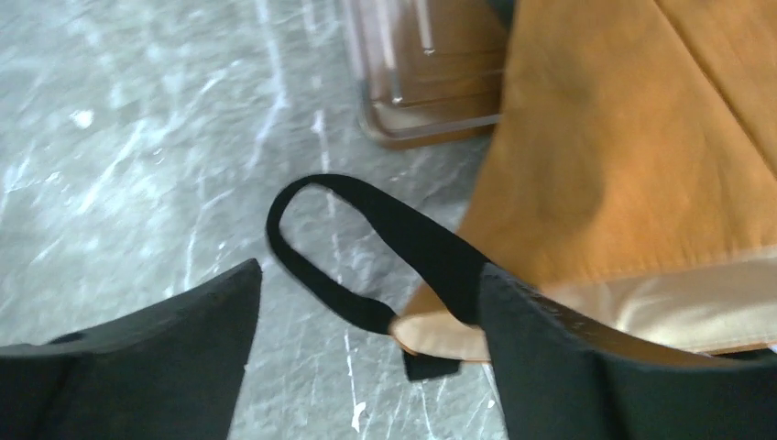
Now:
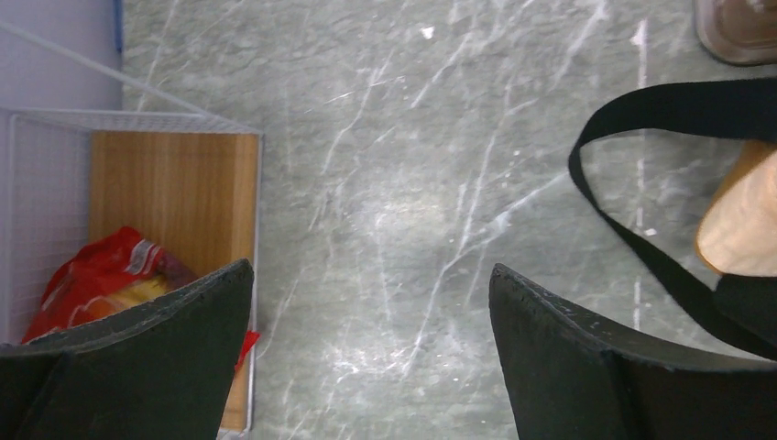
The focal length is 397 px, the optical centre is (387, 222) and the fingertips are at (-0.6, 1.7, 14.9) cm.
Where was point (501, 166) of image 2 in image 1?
[207, 262]
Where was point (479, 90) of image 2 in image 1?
[166, 185]
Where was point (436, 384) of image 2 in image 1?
out of view
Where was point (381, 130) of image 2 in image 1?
[42, 244]
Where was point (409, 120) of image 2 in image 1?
[80, 228]
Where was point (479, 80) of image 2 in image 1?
[164, 174]
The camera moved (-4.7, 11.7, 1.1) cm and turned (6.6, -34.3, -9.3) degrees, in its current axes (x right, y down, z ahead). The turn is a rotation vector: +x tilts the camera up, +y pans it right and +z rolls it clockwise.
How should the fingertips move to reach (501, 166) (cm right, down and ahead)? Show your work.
In image 1: (207, 262)
Lens distortion: small
Without the rotation = (207, 262) rotated by (-6.6, 34.3, 9.3) degrees = (447, 296)
Shift in y = 296 − 166 = 130 px
Pixels from centre = 296 − 222 = 74 px
Depth = (focal length × move down − pixels from centre × move ahead) ÷ shift = (397 × 11.7 − 74 × 1.1) ÷ 130 = (4644.9 − 81.4) ÷ 130 = 4563.5 ÷ 130 = 35.1 cm
Right of the camera = (x − centre x) × depth ÷ focal length = (501 − 387) × 35.1 ÷ 397 = 10.1 cm
Down from the camera = (y − centre y) × depth ÷ focal length = (166 − 222) × 35.1 ÷ 397 = -5.0 cm
From the fingertips = (right, down, depth) − fingertips = (10.1, -5.0, 35.1) − (-0.6, 1.7, 14.9) = (10.7, -6.7, 20.2) cm
Would the fingertips close on that exact spot? no
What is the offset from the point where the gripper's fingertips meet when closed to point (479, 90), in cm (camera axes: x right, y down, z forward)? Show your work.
In image 1: (166, 185)
Lens distortion: small
Without the rotation = (166, 185) rotated by (-6.6, 34.3, 9.3) degrees = (427, 221)
Shift in y = 221 − 90 = 131 px
Pixels from centre = 221 − 222 = -1 px
Depth = (focal length × move down − pixels from centre × move ahead) ÷ shift = (397 × 11.7 − (-1) × 1.1) ÷ 131 = (4644.9 − (-1.1)) ÷ 131 = 4646 ÷ 131 = 35.5 cm
Right of the camera ≈ 8.3 cm
Down from the camera ≈ -11.9 cm
From the fingertips = (right, down, depth) − fingertips = (8.3, -11.9, 35.5) − (-0.6, 1.7, 14.9) = (8.9, -13.6, 20.6) cm
Would the fingertips close on that exact spot? no
